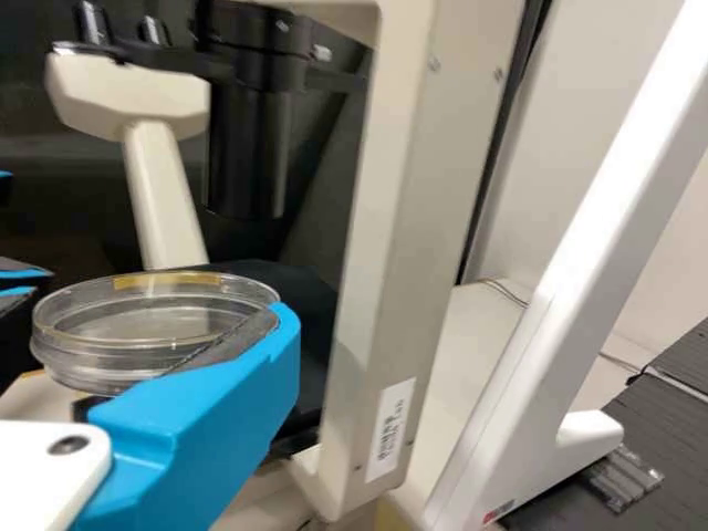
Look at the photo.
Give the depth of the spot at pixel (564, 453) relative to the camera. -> 24.8 cm.
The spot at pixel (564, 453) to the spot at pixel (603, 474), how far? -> 5.2 cm.
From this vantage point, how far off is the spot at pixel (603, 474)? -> 27.9 cm.
